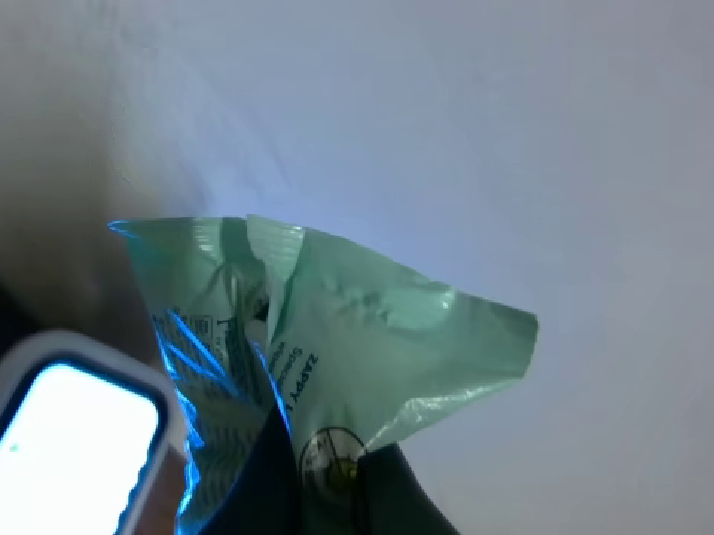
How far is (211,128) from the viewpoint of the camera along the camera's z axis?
0.170m

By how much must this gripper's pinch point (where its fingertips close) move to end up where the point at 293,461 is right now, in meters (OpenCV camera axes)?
(-0.001, -0.006, -0.024)

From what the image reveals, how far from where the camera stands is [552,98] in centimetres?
15.3

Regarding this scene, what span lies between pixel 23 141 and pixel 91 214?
0.038 m

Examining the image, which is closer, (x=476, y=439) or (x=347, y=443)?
(x=347, y=443)

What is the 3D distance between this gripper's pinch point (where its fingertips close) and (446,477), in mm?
231

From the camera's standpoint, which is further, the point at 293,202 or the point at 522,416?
the point at 522,416

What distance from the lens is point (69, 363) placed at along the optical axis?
0.183 m

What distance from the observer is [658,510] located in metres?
0.290

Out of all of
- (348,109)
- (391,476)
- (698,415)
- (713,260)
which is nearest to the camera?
(391,476)

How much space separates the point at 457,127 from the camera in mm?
162

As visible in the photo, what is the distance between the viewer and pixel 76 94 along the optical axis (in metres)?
0.167

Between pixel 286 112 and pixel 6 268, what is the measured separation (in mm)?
175

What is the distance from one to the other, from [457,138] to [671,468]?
223 mm

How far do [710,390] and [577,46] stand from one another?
17.2 centimetres

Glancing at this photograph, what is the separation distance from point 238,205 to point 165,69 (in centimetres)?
5.6

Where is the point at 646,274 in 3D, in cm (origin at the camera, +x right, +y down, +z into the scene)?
(10.9, 0.3, 19.1)

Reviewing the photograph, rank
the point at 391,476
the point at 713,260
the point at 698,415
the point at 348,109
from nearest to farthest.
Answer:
1. the point at 391,476
2. the point at 348,109
3. the point at 713,260
4. the point at 698,415

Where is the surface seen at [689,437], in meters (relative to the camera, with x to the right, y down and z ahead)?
(0.162, 0.083, 0.248)

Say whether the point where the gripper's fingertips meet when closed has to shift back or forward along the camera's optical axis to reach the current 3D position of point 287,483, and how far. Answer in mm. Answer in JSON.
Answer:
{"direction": "back", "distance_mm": 29}

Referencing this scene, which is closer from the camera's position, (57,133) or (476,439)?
(57,133)

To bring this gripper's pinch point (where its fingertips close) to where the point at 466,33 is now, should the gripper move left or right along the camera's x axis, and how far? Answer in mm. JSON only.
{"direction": "right", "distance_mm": 40}

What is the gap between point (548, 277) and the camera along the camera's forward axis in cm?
19.6

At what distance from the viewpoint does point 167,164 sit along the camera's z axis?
0.595 feet

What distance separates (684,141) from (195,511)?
0.568ft

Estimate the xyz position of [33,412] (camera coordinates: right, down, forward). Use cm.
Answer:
(-12.1, 5.4, 17.0)

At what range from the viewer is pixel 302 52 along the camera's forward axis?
5.95 inches
